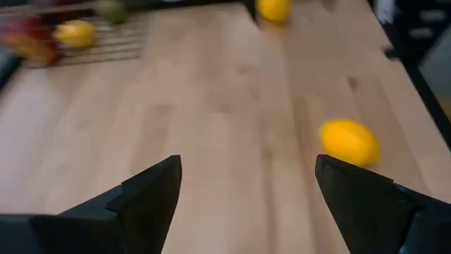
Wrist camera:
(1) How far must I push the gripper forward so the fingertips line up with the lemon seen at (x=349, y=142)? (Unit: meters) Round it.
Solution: around 0.14 meters
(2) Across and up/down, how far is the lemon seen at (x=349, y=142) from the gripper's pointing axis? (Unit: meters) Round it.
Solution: right by 0.13 meters / down by 0.05 meters
